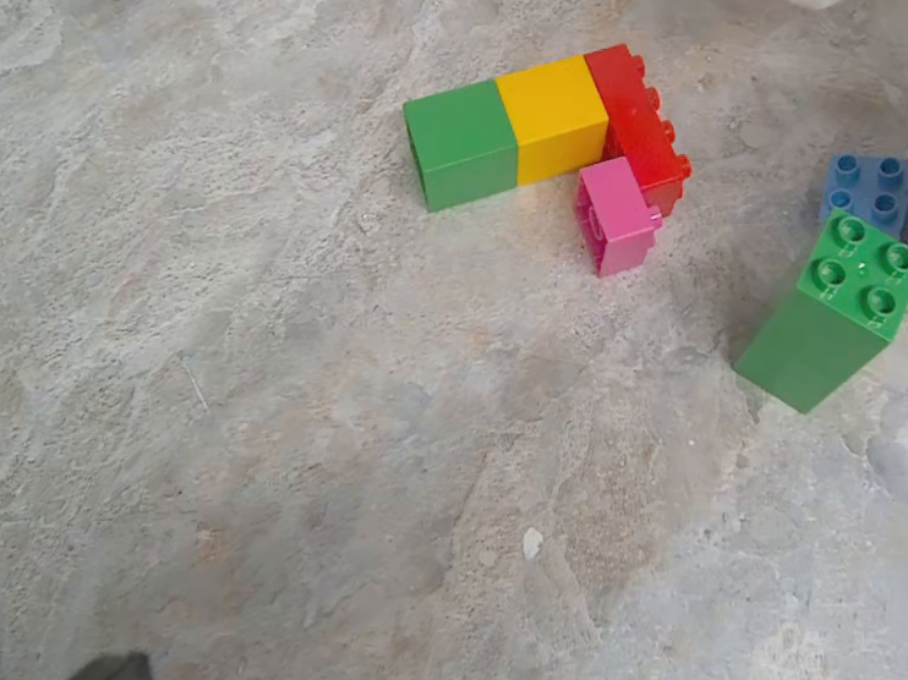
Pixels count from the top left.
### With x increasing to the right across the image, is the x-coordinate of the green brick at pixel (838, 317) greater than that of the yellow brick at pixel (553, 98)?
Yes.

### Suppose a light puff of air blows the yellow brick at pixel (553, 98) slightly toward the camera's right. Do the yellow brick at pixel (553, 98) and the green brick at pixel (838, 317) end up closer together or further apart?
Closer together.

